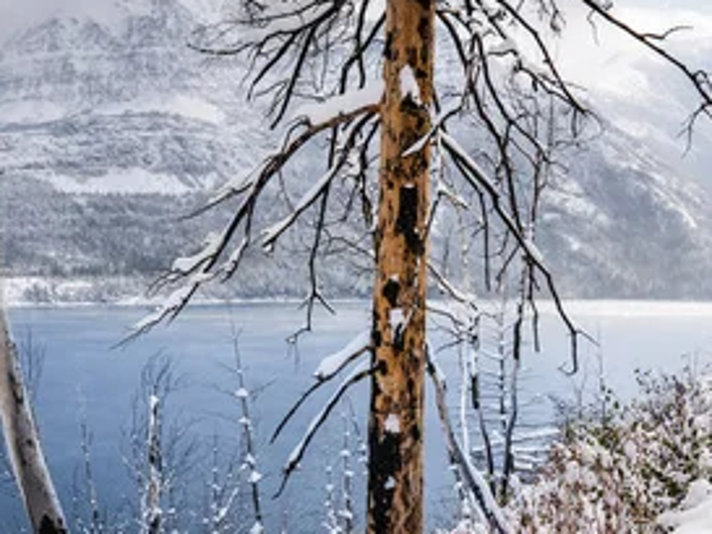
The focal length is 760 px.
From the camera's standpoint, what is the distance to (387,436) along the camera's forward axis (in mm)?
4351

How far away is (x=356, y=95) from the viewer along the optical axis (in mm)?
4482

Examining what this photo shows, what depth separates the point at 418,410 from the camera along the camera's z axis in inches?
178

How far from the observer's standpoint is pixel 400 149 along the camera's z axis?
4.26 m

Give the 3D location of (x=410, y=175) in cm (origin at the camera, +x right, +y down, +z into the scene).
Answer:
(28, -50, 426)

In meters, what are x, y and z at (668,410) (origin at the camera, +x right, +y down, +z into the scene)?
(3.70, 1.72, 9.93)

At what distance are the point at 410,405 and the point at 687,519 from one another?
321 cm

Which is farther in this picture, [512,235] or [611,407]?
[611,407]

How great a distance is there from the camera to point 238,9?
5521 millimetres

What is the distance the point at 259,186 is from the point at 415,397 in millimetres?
1494

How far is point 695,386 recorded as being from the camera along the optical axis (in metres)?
11.4

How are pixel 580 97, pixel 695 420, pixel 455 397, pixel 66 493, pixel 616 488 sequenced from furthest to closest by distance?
pixel 455 397, pixel 66 493, pixel 695 420, pixel 616 488, pixel 580 97

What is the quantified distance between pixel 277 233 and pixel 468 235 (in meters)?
1.83

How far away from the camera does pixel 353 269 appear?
671cm

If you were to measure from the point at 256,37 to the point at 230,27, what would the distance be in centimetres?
20

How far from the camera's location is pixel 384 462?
4.36 metres

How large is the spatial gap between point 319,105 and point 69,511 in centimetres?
3939

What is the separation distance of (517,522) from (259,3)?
226 inches

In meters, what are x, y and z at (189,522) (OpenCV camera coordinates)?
(-8.57, 12.97, 38.12)

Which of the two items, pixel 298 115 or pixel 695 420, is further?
pixel 695 420

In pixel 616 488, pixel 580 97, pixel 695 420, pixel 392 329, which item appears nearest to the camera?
pixel 392 329

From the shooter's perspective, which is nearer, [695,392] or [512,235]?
[512,235]

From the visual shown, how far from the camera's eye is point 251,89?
16.9 feet
